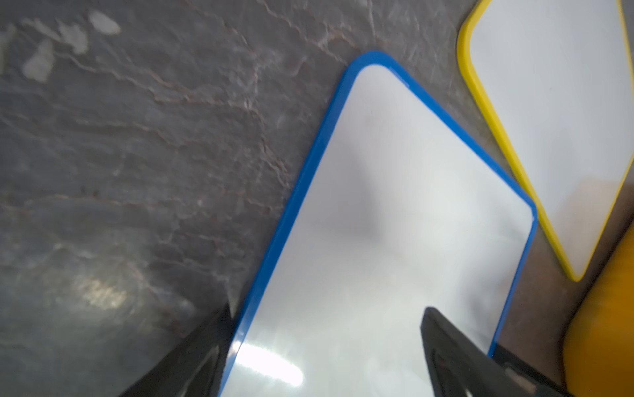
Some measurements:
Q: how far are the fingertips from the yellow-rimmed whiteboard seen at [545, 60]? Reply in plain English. Roughly 24.6 centimetres.
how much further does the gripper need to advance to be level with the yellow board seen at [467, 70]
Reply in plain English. It's 9.5 centimetres.
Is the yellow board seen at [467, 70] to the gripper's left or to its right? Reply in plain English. That's right.
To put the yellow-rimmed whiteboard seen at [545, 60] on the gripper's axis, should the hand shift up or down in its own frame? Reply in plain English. Move up.
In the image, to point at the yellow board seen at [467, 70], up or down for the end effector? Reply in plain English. The answer is up.
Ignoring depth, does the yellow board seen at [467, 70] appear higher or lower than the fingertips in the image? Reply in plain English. The yellow board seen at [467, 70] is higher in the image.
